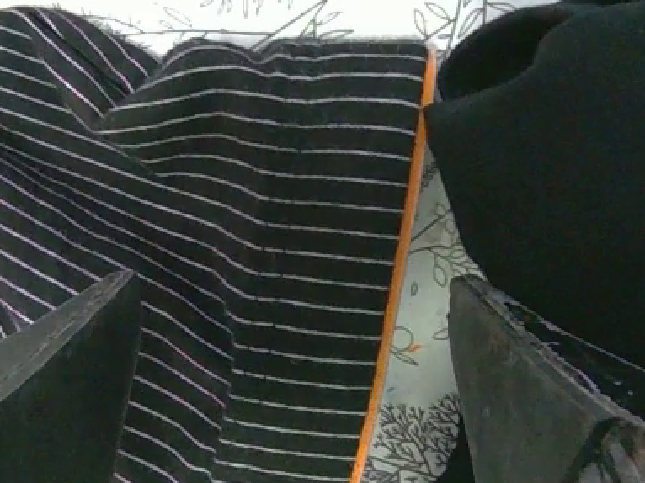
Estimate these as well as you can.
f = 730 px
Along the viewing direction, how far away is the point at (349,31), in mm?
166 millimetres
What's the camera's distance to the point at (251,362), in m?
0.153 metres
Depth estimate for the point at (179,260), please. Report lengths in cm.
15.8 centimetres
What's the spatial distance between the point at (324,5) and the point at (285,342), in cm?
7.8 centimetres
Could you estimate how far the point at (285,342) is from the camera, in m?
0.150 metres
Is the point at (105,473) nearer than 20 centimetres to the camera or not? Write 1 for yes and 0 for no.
1
